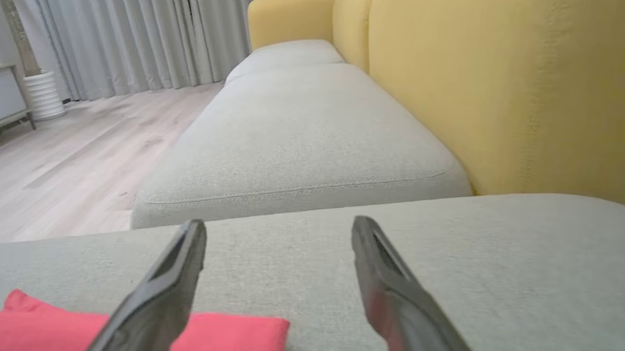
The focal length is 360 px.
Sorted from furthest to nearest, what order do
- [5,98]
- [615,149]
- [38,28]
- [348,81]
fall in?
[38,28], [5,98], [348,81], [615,149]

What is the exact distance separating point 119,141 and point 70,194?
70.6 cm

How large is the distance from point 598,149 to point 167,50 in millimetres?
3601

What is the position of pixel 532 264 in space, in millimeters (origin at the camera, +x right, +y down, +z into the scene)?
(174, 72, 298)

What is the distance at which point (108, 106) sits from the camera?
3070 mm

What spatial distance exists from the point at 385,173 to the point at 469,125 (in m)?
0.175

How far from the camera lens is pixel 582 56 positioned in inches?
17.79

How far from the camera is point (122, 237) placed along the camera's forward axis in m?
0.383

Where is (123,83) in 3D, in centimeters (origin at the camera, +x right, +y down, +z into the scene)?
(-190.9, -94.1, 352.4)

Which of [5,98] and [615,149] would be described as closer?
[615,149]

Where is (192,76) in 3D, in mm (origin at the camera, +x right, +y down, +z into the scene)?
(-1192, -985, 3544)

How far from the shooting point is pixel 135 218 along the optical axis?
0.556 m

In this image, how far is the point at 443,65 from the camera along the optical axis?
0.723 m

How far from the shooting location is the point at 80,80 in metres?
3.442

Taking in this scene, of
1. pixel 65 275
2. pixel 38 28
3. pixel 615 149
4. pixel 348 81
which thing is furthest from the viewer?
pixel 38 28

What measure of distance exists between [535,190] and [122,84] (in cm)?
385.5

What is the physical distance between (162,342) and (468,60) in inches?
25.79

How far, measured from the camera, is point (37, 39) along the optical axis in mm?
3088

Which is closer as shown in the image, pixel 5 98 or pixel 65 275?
pixel 65 275

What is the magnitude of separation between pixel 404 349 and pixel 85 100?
4217mm

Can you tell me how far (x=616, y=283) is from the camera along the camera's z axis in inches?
10.84

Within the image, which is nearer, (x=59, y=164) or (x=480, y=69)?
(x=480, y=69)

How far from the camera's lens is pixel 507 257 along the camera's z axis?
30.8 cm
